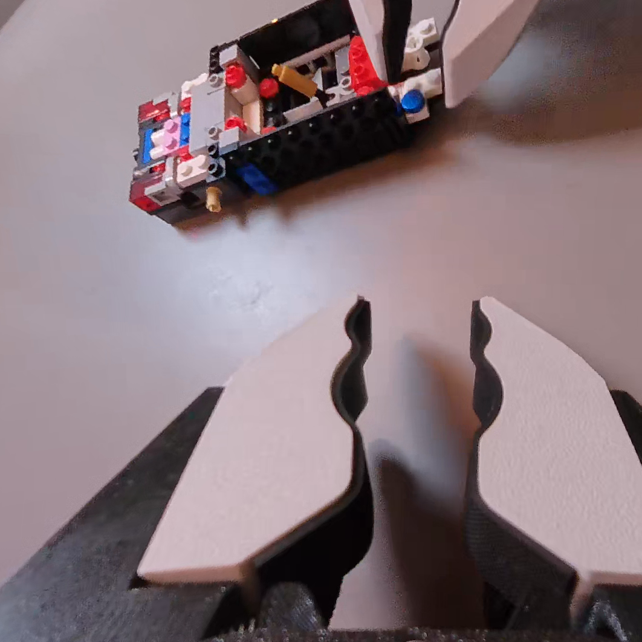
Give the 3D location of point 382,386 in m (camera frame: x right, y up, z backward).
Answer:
(0.022, -0.021, -0.153)

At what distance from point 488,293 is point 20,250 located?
0.228 meters

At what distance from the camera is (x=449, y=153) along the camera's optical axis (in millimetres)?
169

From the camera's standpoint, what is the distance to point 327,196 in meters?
0.190

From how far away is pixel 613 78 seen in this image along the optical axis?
14.7 centimetres

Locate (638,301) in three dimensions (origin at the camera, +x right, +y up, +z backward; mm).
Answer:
(90, 6, -122)

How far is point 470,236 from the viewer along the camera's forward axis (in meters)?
0.155

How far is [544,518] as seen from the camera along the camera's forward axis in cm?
6.3

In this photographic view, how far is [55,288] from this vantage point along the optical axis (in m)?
0.247

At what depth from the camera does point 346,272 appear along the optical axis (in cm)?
17.5

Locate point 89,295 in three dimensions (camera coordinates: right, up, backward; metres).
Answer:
(-0.093, 0.010, -0.235)

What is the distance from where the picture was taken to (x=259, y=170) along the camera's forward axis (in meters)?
0.189

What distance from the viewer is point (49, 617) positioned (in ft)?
0.209
